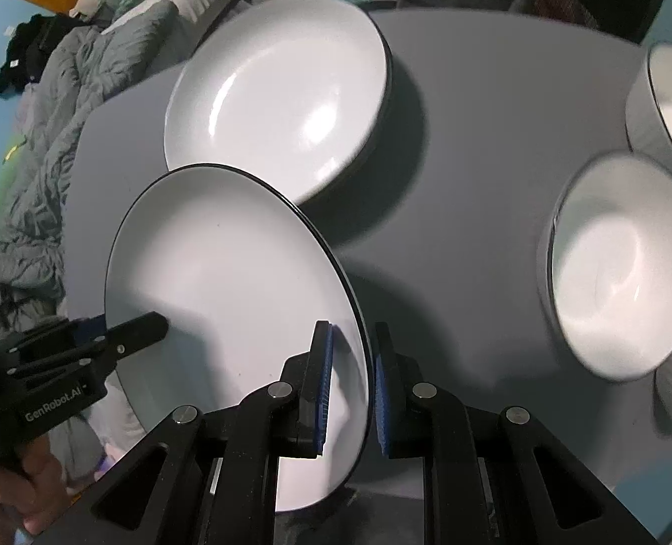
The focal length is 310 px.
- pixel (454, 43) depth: 6.2 inches
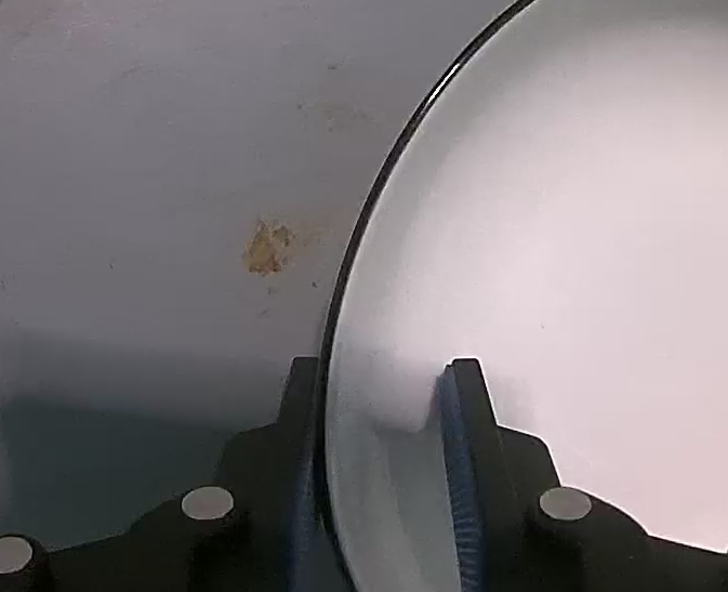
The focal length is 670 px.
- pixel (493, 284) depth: 4.9 inches
